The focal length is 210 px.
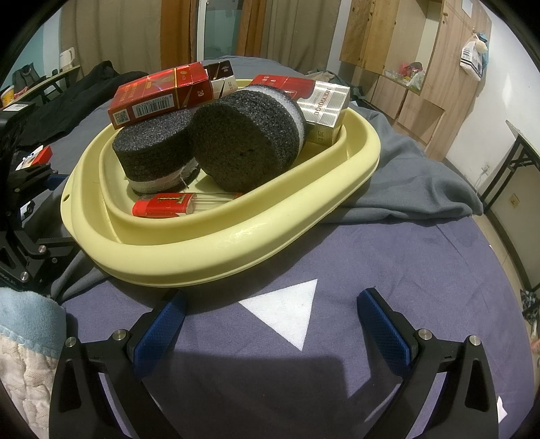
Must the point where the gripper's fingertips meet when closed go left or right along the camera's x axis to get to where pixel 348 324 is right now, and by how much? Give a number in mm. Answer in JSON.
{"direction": "right", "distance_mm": 52}

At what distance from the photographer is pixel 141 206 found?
131 mm

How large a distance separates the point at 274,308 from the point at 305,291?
0.96 inches

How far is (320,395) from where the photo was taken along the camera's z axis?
9.4 cm

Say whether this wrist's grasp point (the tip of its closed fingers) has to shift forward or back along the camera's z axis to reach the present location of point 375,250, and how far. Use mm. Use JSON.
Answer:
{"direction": "forward", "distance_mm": 35}

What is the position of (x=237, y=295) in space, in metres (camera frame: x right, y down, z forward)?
(-0.021, 0.045, 0.133)

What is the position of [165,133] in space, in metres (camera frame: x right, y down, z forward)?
(-0.067, -0.060, 0.116)

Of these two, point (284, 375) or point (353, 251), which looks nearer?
point (284, 375)

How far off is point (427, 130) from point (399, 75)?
65.9 centimetres

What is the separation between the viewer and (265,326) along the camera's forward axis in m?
0.122

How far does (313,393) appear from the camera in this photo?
9.5 centimetres

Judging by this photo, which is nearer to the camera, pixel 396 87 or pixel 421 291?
pixel 421 291

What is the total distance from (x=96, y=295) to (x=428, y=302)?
10.33 inches

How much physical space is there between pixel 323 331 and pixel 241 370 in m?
0.057

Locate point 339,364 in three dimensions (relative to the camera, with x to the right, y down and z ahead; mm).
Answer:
(44, 86, 107)

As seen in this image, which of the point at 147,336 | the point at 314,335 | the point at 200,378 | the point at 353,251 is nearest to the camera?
the point at 147,336

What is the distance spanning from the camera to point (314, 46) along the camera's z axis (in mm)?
1410

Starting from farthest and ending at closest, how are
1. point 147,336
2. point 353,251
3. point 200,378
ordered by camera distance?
point 353,251
point 200,378
point 147,336

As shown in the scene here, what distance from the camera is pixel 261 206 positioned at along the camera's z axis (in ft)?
0.387

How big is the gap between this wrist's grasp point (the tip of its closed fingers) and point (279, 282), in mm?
16

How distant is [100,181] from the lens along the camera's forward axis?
0.122 meters

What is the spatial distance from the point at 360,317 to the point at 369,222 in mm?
94

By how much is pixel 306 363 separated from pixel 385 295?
0.079 m

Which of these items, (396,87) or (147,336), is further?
(396,87)

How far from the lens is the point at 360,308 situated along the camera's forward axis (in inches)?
4.92

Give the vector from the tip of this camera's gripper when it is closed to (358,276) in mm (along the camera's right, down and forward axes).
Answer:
(67, 2, 20)

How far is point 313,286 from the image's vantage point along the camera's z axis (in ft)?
0.464
